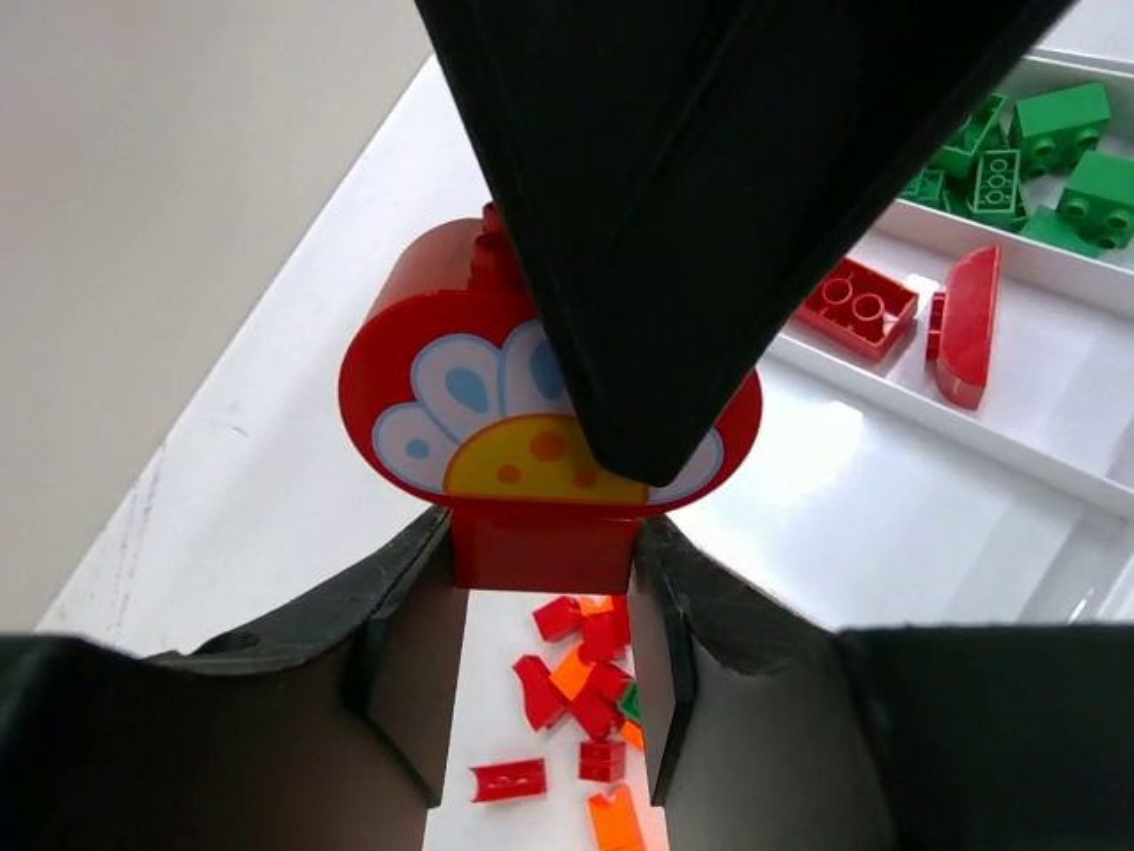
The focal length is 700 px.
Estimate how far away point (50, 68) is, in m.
0.369
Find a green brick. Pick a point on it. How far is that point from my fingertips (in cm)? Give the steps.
Where the fingertips would meet: pixel (544, 511), depth: about 14.9 cm
Green brick: pixel (1095, 202), depth: about 28.3 cm
Forward = object depth - fingertip depth = 28.3 - 14.9 = 13.4 cm
Right of the fingertips: about 22.2 cm
Down from the fingertips: about -11.2 cm
Total distance = sqrt(forward^2 + right^2 + down^2) = sqrt(13.4^2 + 22.2^2 + (-11.2)^2) = 28.2 cm
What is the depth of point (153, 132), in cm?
41.8
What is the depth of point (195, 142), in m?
0.439
